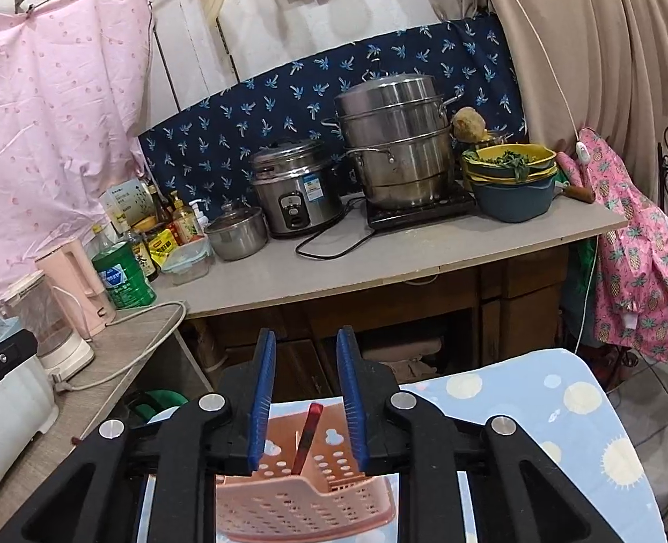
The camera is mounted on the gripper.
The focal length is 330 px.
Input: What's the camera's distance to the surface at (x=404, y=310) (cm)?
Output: roughly 79.1 cm
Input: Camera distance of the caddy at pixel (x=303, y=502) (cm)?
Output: roughly 21.7 cm
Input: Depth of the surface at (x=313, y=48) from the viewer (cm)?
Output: roughly 102.3 cm
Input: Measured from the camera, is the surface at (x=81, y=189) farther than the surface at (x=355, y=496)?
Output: yes
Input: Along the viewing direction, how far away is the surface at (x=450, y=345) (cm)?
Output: roughly 112.5 cm
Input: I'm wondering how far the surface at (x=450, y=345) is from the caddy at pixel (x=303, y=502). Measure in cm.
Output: roughly 101.3 cm
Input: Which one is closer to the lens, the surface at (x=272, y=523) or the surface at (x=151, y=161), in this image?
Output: the surface at (x=272, y=523)
